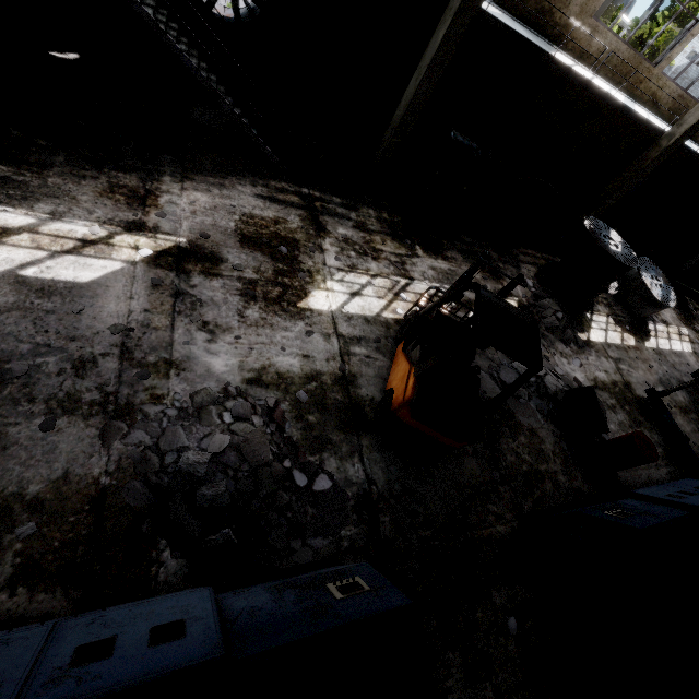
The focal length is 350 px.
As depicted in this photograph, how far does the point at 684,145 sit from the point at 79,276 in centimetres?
1804

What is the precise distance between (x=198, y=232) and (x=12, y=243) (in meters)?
2.54

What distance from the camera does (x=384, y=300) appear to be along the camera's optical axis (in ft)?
24.6

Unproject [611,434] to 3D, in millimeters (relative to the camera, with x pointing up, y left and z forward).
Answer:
(-2026, -6262, 8367)

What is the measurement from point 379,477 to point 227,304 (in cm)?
370

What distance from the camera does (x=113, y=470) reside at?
400cm

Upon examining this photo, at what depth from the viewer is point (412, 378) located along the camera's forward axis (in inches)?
202

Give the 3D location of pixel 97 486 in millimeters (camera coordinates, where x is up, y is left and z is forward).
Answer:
(-1516, 2784, 3865)

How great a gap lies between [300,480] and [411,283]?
5.26 metres

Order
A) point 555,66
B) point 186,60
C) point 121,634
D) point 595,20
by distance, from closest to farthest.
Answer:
point 121,634 → point 186,60 → point 555,66 → point 595,20

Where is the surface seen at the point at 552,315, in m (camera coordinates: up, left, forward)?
(0.96, -5.68, 9.80)

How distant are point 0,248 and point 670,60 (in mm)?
19313

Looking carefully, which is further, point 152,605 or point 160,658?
point 152,605

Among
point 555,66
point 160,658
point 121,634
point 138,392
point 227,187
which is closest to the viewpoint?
point 160,658

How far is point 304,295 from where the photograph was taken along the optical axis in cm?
662

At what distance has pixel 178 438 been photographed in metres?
4.29

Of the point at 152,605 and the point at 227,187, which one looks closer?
the point at 152,605

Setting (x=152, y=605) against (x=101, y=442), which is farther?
(x=101, y=442)

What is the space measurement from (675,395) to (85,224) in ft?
51.1

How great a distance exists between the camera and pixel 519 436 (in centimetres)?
703

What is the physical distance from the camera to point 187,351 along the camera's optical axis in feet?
16.7

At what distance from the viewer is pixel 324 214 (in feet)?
27.0

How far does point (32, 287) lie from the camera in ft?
15.3
